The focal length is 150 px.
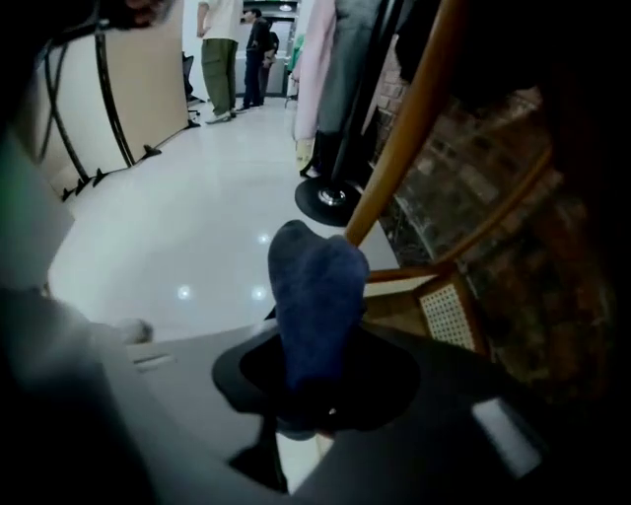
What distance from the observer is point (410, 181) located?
0.352 m

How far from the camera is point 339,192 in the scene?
1.698ft

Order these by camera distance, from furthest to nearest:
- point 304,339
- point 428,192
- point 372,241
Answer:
point 372,241
point 428,192
point 304,339

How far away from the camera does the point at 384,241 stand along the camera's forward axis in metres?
0.447

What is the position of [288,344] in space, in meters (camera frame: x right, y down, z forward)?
(-0.015, 0.052, 0.071)

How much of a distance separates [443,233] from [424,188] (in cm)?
12.5

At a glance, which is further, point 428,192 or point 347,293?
point 428,192

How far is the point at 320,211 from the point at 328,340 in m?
0.430

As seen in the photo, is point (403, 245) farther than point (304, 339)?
Yes

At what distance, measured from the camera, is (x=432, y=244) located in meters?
0.299

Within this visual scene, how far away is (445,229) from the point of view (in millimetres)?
271

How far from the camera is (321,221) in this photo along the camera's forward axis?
44.6 centimetres

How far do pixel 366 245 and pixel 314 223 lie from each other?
0.172 metres

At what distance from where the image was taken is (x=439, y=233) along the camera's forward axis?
0.933ft

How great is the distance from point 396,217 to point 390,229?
4.1 centimetres

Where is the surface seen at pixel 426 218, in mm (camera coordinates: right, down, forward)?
(271, -76, 316)

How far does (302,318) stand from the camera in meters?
0.074

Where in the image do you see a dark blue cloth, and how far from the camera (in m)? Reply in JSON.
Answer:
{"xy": [315, 296], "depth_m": 0.075}
